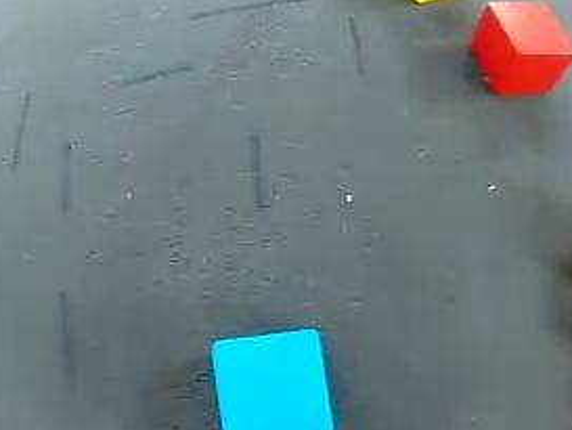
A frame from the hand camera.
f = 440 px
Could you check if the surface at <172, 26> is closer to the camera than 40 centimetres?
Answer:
Yep
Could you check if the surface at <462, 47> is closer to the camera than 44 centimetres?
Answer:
Yep
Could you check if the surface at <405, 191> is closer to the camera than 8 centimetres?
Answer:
Nope
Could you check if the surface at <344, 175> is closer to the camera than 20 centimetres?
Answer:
Yep
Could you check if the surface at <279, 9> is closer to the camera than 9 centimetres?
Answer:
Nope
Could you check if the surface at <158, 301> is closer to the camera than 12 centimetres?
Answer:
Nope
